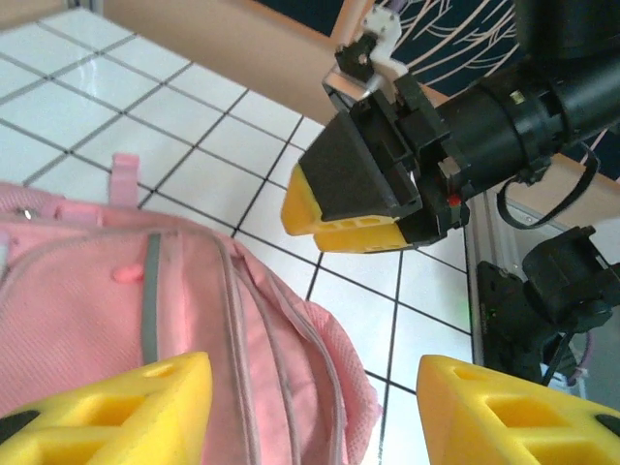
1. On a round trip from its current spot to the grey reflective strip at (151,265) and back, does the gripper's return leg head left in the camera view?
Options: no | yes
no
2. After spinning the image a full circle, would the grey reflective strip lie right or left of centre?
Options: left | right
left
